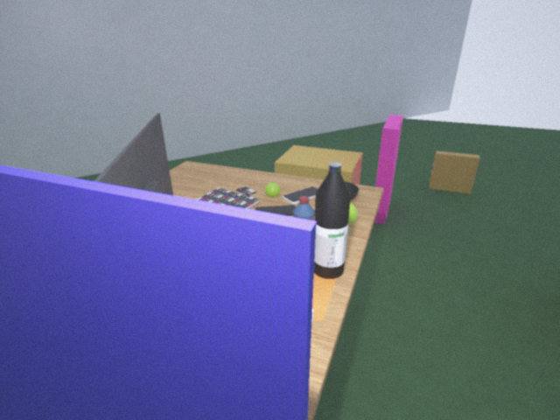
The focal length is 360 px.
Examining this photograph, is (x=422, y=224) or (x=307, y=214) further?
(x=422, y=224)

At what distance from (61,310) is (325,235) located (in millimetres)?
577

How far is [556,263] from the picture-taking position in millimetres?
2034

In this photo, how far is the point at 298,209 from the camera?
3.492ft

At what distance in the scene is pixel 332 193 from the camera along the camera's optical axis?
85.3 centimetres

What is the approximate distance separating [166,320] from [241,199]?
87.0cm

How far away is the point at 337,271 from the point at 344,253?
0.05 metres

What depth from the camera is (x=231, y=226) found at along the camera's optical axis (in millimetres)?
388

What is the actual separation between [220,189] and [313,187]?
0.38 m

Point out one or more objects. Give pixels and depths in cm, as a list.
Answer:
- bottle [332,224]: 88.1 cm
- phone [295,195]: 140.2 cm
- book [229,199]: 136.7 cm

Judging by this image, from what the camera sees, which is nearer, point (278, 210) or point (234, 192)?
point (278, 210)

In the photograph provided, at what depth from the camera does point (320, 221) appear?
0.89 meters

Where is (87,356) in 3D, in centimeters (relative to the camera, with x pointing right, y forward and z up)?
(-35.1, 65.4, -26.8)

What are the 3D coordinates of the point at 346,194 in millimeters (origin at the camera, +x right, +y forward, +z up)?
(162, 864, 37)

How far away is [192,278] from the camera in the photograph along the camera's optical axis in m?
0.45

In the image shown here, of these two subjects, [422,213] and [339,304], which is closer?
[339,304]

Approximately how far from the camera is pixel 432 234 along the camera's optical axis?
232.7 cm

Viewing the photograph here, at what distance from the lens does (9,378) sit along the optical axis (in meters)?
0.86
